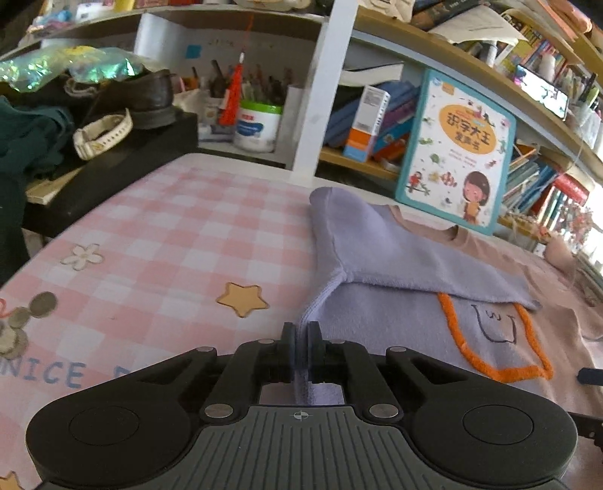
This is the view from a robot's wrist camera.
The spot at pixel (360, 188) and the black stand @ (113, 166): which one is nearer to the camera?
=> the black stand @ (113, 166)
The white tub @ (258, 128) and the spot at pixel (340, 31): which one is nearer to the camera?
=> the spot at pixel (340, 31)
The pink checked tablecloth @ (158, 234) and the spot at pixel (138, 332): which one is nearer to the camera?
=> the spot at pixel (138, 332)
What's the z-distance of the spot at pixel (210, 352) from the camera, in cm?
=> 8.9 centimeters
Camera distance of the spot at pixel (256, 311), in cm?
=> 18.5 centimeters
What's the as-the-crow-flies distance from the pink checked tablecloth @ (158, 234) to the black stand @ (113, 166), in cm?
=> 13.6 centimeters
